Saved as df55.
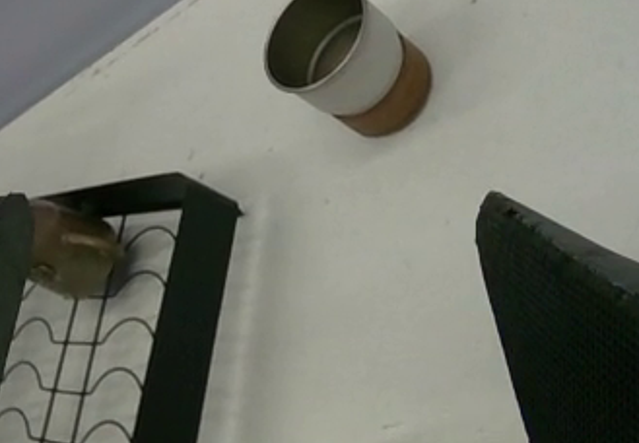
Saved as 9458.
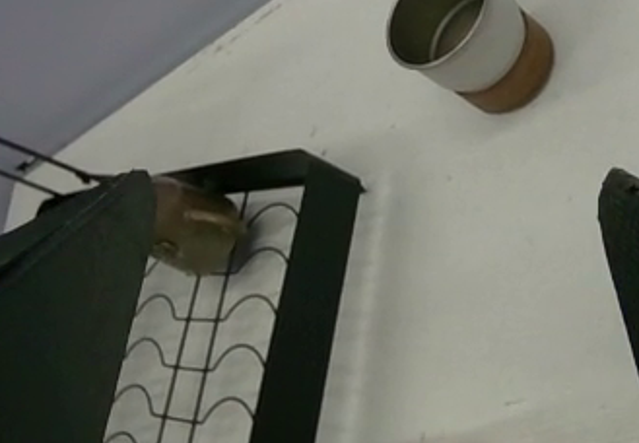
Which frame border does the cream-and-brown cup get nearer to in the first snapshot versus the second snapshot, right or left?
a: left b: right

a: left

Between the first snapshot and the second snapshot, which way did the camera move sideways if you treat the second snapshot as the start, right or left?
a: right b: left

a: right

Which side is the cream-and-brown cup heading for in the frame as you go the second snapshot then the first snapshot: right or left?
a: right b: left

b: left

